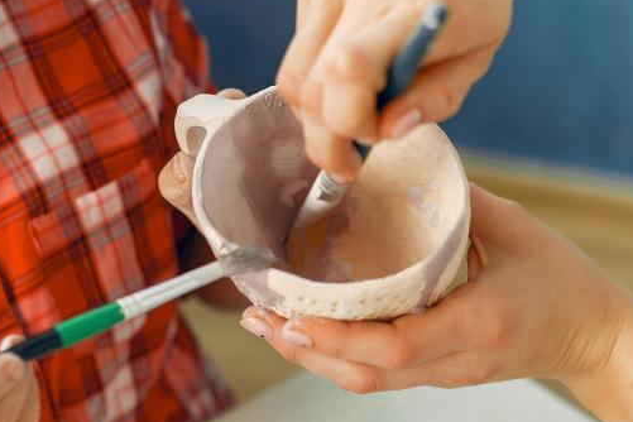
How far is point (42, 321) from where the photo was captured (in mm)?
938

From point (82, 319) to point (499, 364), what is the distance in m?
0.26

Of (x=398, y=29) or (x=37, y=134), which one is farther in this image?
(x=37, y=134)

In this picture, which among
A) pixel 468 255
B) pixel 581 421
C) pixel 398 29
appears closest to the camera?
pixel 398 29

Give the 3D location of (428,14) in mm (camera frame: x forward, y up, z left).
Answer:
(585, 94, -54)

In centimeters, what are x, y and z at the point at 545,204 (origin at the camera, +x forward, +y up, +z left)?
(223, 1, -42)

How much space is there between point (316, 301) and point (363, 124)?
0.30 ft

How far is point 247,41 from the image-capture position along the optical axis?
87.6 inches

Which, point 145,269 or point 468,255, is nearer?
point 468,255

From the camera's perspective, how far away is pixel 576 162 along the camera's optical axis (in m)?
2.20

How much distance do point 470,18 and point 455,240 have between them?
12 cm

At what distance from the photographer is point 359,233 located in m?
0.77

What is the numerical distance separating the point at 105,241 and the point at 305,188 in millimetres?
282

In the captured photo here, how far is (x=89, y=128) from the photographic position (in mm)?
965

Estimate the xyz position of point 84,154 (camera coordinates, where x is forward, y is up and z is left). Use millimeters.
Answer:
(959, 43, 181)

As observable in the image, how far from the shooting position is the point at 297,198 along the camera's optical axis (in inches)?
29.5

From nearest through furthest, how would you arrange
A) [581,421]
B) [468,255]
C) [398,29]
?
1. [398,29]
2. [468,255]
3. [581,421]

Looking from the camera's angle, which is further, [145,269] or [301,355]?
[145,269]

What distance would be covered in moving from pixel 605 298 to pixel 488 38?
18 cm

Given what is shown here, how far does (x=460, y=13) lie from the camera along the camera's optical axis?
0.64 meters

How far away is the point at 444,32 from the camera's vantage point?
0.63 metres

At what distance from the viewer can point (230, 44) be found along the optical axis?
225 centimetres

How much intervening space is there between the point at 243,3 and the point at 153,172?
124 centimetres
